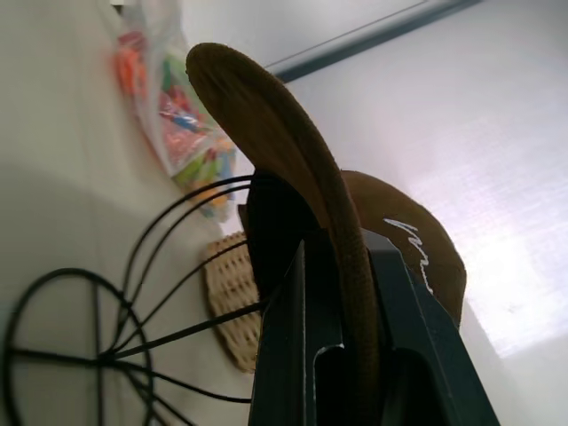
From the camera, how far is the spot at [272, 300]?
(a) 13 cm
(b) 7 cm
(b) 7 cm
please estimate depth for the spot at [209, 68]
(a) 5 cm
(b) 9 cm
(b) 9 cm
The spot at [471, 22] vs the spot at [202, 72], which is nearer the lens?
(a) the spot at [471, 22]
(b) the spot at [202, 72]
(b) the spot at [202, 72]
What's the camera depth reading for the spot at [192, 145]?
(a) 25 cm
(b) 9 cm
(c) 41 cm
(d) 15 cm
(c) 41 cm
